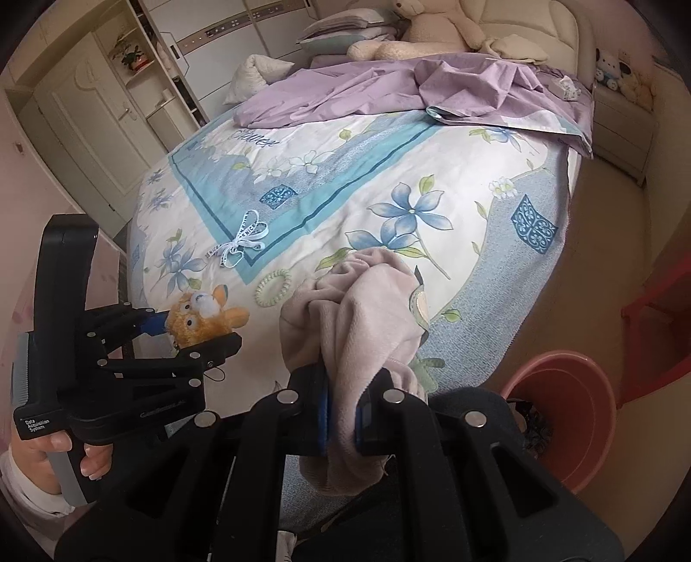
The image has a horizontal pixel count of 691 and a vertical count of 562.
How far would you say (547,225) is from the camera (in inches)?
14.92

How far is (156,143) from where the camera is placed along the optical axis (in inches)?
72.72

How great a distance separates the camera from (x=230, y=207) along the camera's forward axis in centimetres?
58.1

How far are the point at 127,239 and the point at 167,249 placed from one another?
78.00 inches

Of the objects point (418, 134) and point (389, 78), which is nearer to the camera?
point (418, 134)

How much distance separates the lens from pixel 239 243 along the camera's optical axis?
0.444 m

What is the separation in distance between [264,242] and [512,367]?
45.7 centimetres

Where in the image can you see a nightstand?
(622, 129)

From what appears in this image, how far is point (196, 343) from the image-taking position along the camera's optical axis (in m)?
0.161

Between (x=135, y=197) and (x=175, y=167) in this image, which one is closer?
(x=175, y=167)

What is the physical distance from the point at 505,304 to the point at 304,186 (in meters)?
0.441

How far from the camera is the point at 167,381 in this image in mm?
114

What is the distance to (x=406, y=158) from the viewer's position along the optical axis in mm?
486

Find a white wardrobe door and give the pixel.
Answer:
[99,129]

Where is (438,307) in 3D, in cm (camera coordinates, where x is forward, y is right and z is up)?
(33.1, 13.0, -3.7)

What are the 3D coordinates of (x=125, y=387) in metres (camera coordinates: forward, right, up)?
(0.094, -0.109, -0.055)

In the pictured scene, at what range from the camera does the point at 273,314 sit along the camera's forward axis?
1.137 ft

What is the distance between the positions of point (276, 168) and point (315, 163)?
0.113 m

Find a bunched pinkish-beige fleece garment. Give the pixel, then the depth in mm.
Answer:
(354, 311), 110 mm

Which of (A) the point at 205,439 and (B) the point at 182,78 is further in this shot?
(B) the point at 182,78

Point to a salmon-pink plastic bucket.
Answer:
[566,415]
